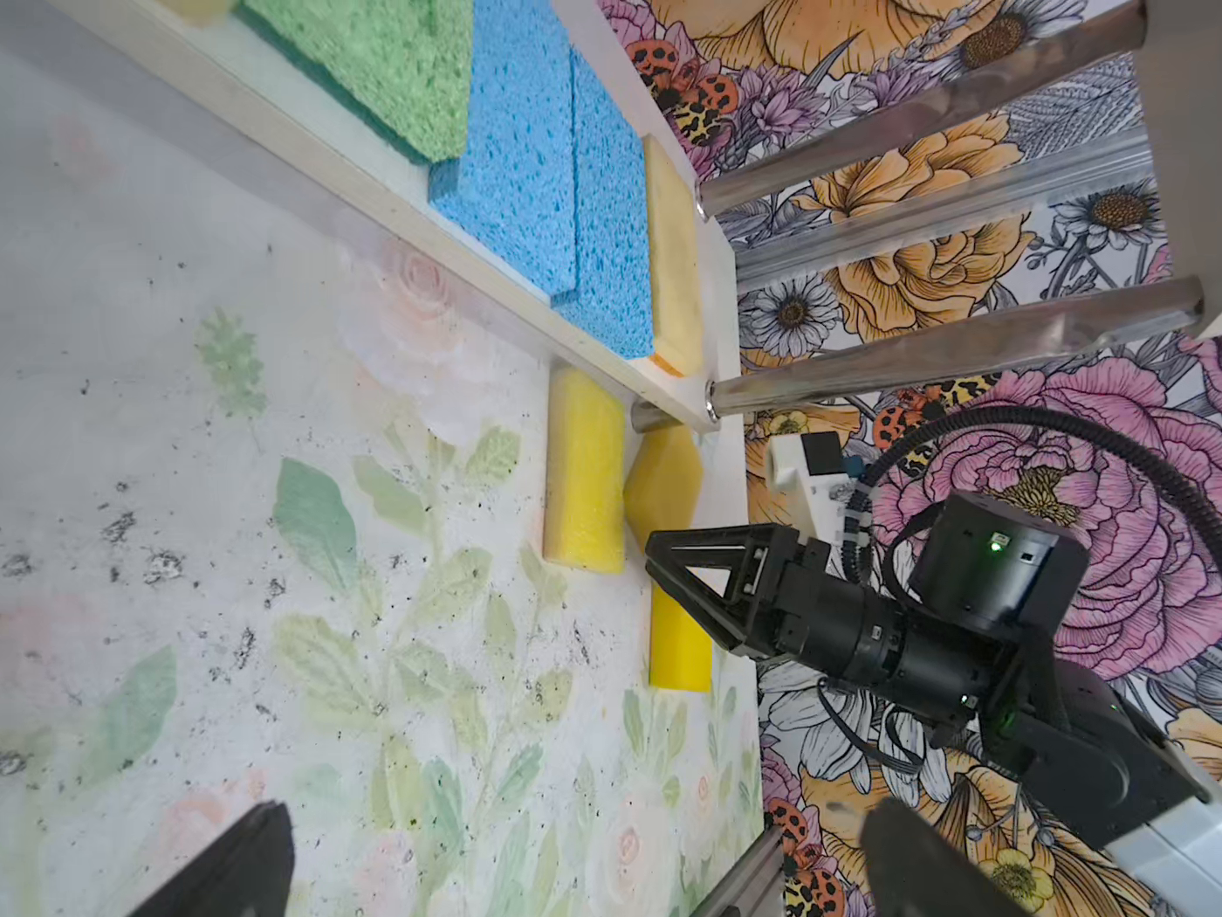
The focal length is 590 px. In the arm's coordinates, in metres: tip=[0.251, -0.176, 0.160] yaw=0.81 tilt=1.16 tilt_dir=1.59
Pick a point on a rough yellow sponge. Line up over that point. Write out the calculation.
Rough yellow sponge: pixel (587, 415)
Going straight down, the gripper lands at: (131, 762)
Offset right in the image ≈ 0.223 m
Offset up in the image ≈ 0.169 m
Image right, in the arm's axes = (cos(yaw), sin(yaw)) = (cos(0.81), sin(0.81)) = (0.689, 0.724)
Image up, in the arm's axes = (-sin(yaw), cos(yaw)) = (-0.724, 0.689)
Move = offset right × image right + offset up × image up = 0.223 × (0.689, 0.724) + 0.169 × (-0.724, 0.689) = (0.031, 0.278) m
Target = tip + move = (0.251, -0.176) + (0.031, 0.278) = (0.282, 0.102) m
Length of the move = √(0.031² + 0.278²) = 0.280 m
Already lined up (within 0.02 m)? 0.280 ≥ 0.02, so no
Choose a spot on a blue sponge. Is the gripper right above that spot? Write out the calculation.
Blue sponge: pixel (611, 309)
Going straight down, the gripper lands at: (131, 762)
Offset right in the image ≈ 0.137 m
Offset up in the image ≈ 0.176 m
Image right, in the arm's axes = (cos(yaw), sin(yaw)) = (cos(0.81), sin(0.81)) = (0.689, 0.724)
Image up, in the arm's axes = (-sin(yaw), cos(yaw)) = (-0.724, 0.689)
Move = offset right × image right + offset up × image up = 0.137 × (0.689, 0.724) + 0.176 × (-0.724, 0.689) = (-0.033, 0.220) m
Target = tip + move = (0.251, -0.176) + (-0.033, 0.220) = (0.218, 0.044) m
Length of the move = √((-0.033)² + 0.220²) = 0.222 m
Lined up (within 0.02 m)? 0.222 ≥ 0.02, so no
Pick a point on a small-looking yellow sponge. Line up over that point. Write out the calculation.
Small-looking yellow sponge: pixel (663, 484)
Going straight down, the gripper lands at: (131, 762)
Offset right in the image ≈ 0.333 m
Offset up in the image ≈ 0.149 m
Image right, in the arm's axes = (cos(yaw), sin(yaw)) = (cos(0.81), sin(0.81)) = (0.689, 0.724)
Image up, in the arm's axes = (-sin(yaw), cos(yaw)) = (-0.724, 0.689)
Move = offset right × image right + offset up × image up = 0.333 × (0.689, 0.724) + 0.149 × (-0.724, 0.689) = (0.122, 0.344) m
Target = tip + move = (0.251, -0.176) + (0.122, 0.344) = (0.373, 0.168) m
Length of the move = √(0.122² + 0.344²) = 0.365 m
Already lined up (within 0.02 m)? 0.365 ≥ 0.02, so no
